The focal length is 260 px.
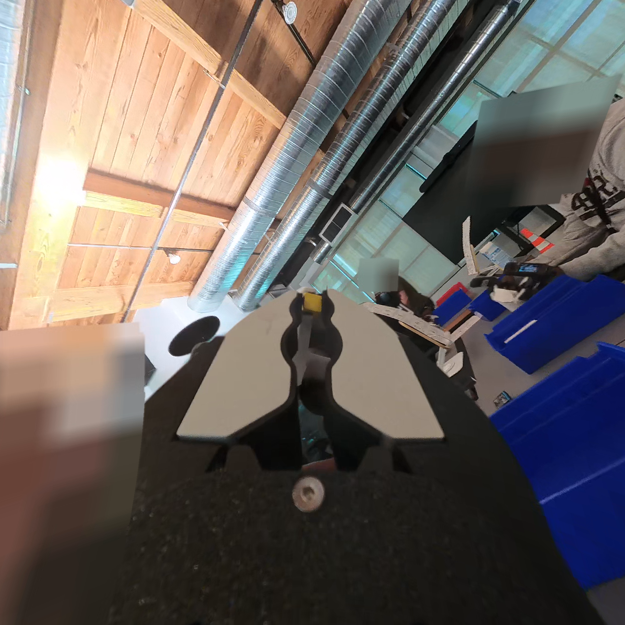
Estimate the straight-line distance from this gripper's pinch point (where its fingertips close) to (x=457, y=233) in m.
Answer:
3.829

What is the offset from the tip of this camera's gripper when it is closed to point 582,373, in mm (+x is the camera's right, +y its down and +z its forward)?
(429, 106, 273)

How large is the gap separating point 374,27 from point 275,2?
0.837m

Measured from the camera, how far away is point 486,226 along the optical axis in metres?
3.190

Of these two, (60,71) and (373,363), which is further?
(60,71)

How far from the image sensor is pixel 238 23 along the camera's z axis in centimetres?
206.7

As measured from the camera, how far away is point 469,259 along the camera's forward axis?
2120 mm

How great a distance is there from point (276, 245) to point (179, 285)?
149.1 cm

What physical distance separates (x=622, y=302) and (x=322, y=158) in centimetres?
330.8

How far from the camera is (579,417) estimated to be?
418 millimetres

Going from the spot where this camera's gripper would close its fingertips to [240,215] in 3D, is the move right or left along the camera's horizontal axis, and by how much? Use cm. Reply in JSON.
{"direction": "left", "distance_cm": 81.1}

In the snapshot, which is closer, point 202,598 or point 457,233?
point 202,598

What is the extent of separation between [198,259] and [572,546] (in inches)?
160.71

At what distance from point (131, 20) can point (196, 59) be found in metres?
0.389

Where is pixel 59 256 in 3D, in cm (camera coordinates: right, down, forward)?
(-174.9, -39.0, 181.2)

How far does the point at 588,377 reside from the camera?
41.1cm

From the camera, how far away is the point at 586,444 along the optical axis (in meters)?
0.411

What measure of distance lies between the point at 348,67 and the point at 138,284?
2.869 metres

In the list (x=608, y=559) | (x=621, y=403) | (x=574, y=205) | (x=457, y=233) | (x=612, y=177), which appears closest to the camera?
(x=608, y=559)

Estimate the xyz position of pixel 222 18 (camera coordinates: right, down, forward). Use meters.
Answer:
(-0.680, -2.215, 1.973)

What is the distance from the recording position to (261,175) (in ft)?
9.036

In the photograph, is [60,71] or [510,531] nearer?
[510,531]

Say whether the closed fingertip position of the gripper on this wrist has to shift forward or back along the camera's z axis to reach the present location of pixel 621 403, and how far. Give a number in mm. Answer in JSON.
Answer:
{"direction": "forward", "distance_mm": 252}

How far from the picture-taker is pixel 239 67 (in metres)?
2.316

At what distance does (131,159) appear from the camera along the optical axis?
2241mm

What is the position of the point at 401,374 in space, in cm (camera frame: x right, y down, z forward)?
(2.7, 1.9, 8.0)

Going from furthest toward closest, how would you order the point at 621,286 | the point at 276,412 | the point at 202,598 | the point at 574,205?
the point at 574,205, the point at 621,286, the point at 276,412, the point at 202,598
